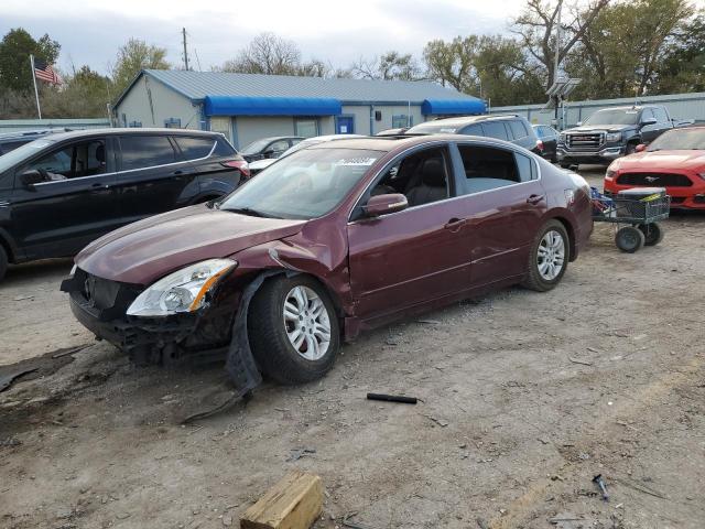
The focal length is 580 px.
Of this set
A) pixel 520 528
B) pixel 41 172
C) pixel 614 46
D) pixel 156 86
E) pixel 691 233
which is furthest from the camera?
pixel 614 46

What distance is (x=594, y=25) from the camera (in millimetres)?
43875

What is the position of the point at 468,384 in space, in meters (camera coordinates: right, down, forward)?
(0.79, 0.81, 3.96)

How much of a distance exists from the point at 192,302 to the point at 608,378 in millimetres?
2795

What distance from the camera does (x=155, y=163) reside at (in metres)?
8.09

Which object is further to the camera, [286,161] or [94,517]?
[286,161]

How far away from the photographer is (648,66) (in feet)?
143

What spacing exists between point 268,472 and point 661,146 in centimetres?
1063

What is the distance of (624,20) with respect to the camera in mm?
42125

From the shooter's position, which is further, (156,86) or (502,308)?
(156,86)

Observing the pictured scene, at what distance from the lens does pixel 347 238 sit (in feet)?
14.0

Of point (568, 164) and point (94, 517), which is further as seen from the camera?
point (568, 164)

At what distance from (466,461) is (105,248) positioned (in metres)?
2.89

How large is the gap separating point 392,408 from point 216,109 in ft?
71.1

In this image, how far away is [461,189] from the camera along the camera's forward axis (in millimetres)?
5133

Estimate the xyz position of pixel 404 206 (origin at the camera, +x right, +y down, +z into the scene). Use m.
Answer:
(0.40, -0.45, 4.51)

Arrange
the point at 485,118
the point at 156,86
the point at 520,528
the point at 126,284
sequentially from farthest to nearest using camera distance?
1. the point at 156,86
2. the point at 485,118
3. the point at 126,284
4. the point at 520,528

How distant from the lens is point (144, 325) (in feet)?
11.5

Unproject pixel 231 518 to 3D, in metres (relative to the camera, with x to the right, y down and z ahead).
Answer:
(-0.55, 1.15, 2.65)

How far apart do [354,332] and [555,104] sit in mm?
24975

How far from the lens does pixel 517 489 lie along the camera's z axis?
2807 mm

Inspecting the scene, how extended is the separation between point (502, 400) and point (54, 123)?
29373mm

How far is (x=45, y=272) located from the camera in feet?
26.6
